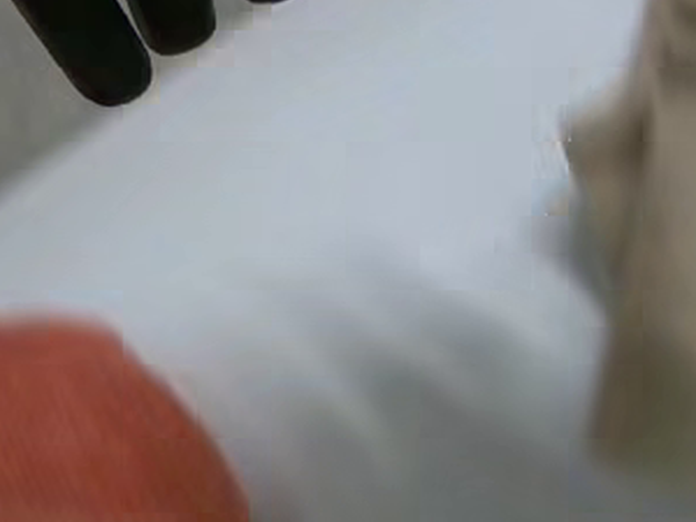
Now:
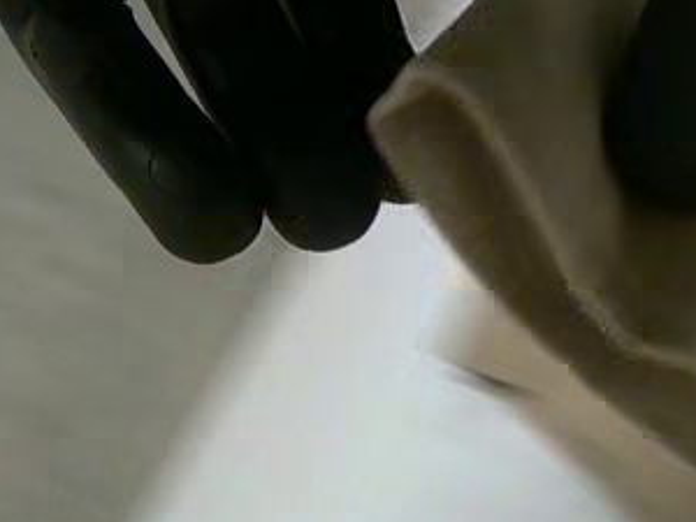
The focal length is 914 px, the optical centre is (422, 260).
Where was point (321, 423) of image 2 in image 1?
[250, 139]
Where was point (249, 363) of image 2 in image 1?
[196, 67]
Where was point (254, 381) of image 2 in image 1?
[193, 84]
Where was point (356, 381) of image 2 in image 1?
[306, 109]
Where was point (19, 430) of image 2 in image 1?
out of view
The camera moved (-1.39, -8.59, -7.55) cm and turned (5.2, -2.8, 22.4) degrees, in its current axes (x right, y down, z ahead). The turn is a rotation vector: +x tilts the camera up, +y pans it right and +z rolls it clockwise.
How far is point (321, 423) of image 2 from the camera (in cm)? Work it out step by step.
Same point in image 1: (250, 139)
Lens distortion: small
Corrected for the turn = (250, 139) rotated by (-5.2, 2.8, -22.4) degrees = (279, 286)
Parallax in y = 286 - 423 = -137 px
Pixels from centre = 286 - 260 = 26 px
Depth = (focal length * move down - pixels from centre * move ahead) / parallax = (914 * (-8.59) - 26 * (-7.55)) / (-137) = (-7851.26 - (-196.3)) / (-137) = -7654.96 / (-137) = 55.9 cm
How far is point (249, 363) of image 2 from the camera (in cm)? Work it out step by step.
Same point in image 1: (196, 67)
Lens distortion: small
Corrected for the turn = (196, 67) rotated by (-5.2, 2.8, -22.4) degrees = (205, 241)
Parallax in y = 241 - 363 = -122 px
Pixels from centre = 241 - 260 = -19 px
Depth = (focal length * move down - pixels from centre * move ahead) / parallax = (914 * (-8.59) - (-19) * (-7.55)) / (-122) = (-7851.26 - 143.45) / (-122) = -7994.71 / (-122) = 65.5 cm
